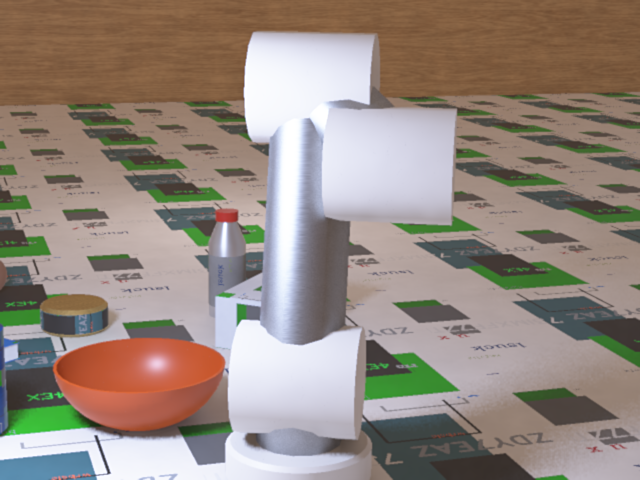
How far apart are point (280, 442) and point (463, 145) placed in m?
2.137

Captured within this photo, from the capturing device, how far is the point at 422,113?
1053 millimetres

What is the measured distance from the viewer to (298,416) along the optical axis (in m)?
1.064

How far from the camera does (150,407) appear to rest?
1177 millimetres

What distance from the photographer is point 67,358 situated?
1.275 m

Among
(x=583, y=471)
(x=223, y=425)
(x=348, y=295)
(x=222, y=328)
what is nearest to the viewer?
(x=583, y=471)

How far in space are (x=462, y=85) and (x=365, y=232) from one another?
7.369ft

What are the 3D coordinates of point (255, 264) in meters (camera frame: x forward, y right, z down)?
(1.896, -0.100, 0.038)

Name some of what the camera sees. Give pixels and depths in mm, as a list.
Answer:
- bottle (225, 255): 1589 mm

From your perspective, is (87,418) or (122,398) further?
(87,418)

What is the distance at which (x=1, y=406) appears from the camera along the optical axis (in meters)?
1.198

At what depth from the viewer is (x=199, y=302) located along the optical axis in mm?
1684

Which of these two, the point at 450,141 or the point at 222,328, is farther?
the point at 222,328

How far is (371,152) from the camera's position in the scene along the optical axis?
3.394 ft

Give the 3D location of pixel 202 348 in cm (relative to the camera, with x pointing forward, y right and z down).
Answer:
(131.0, -12.6, 11.6)

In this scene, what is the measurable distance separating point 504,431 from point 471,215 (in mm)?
1075

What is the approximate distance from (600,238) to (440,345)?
69.7 centimetres

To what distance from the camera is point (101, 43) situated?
3866 mm
